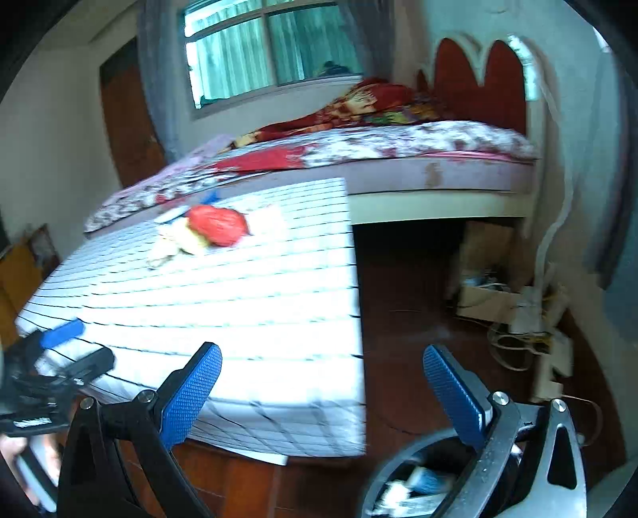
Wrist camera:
Prompt: Depth of pixel column 381, row 185 minus depth of pixel column 172, row 279? (in mm) No need to be exact.
Response: About 323 mm.

Prompt: Depth-wise, pixel column 511, row 145 or pixel column 373, row 74: which comes first?
Response: Pixel column 511, row 145.

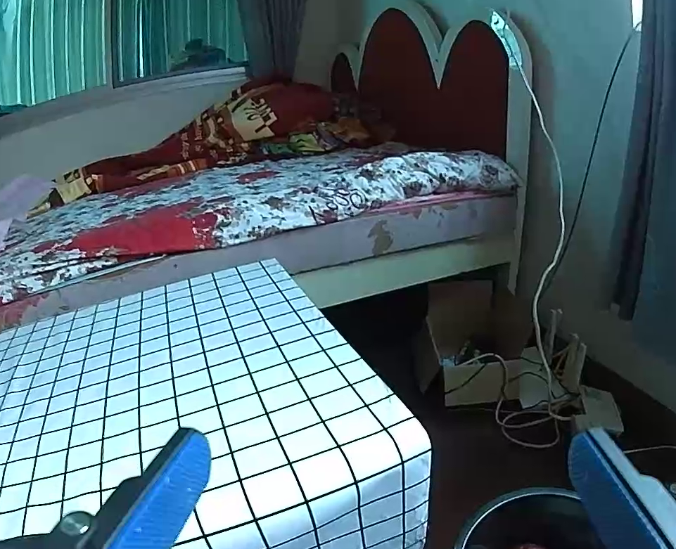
Prompt: Depth of pixel column 361, row 93 minus depth of pixel column 426, row 207? (in mm) No need to be exact.
Response: About 827 mm.

Prompt: Depth-wise, pixel column 180, row 143 or pixel column 285, row 358: which comes first?
Response: Pixel column 285, row 358.

